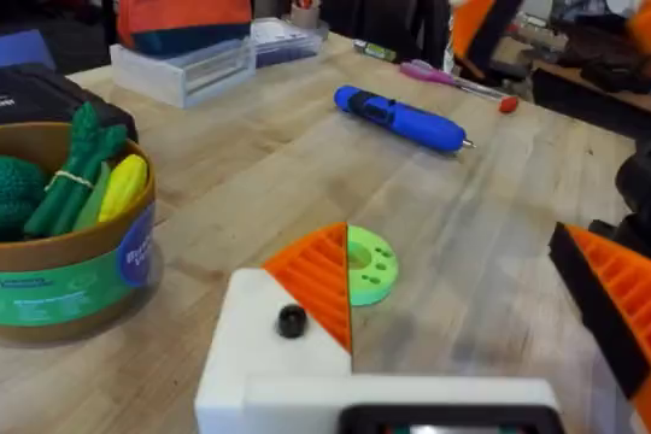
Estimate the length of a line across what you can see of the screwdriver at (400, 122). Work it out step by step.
Physical size ~ 4.6 cm
Opposite edges: (396, 134), (408, 104)
Size in the image = sqrt((408 - 396)**2 + (134 - 104)**2) = 32 px
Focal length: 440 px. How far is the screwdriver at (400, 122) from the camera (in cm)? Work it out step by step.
Depth = focal length * physical size / size in the image = 440 * 4.6 / 32 = 63.2 cm
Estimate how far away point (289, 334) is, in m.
0.127
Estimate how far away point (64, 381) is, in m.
0.276
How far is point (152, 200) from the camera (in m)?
0.295
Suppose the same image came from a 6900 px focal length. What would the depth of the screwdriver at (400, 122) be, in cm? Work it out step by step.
Depth = focal length * physical size / size in the image = 6900 * 4.6 / 32 = 991.9 cm
